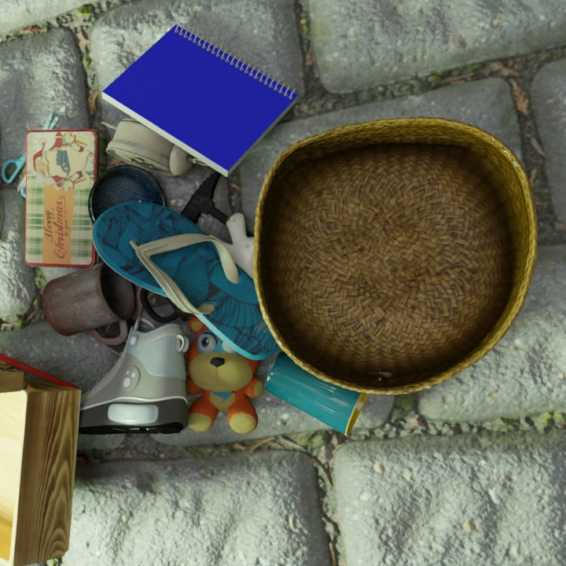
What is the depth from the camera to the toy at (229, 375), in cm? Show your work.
Edge pixels: (197, 318), (197, 431)
Actual size across the view ≈ 15.5 cm
Size in the image = 431 - 318 = 113 px
Focal length ≈ 720 px
Depth = focal length · actual size / size in the image = 720 · 15.5 / 113 = 98.8 cm
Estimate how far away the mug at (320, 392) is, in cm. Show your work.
Edge pixels: (269, 371), (358, 416)
Actual size across the view ≈ 13.2 cm
Size in the image = √((358 - 269)² + (416 - 371)²) = 100 px
Depth = focal length · actual size / size in the image = 720 · 13.2 / 100 = 95.0 cm
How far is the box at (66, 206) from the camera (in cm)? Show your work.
Edge pixels: (62, 129), (59, 267)
Actual size across the view ≈ 20.5 cm
Size in the image = √((62 - 59)² + (267 - 129)²) = 138 px
Depth = focal length · actual size / size in the image = 720 · 20.5 / 138 = 107.0 cm
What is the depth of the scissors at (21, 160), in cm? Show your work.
Edge pixels: (56, 113), (18, 192)
Actual size across the view ≈ 13.6 cm
Size in the image = √((56 - 18)² + (192 - 113)²) = 88 px
Depth = focal length · actual size / size in the image = 720 · 13.6 / 88 = 111.3 cm
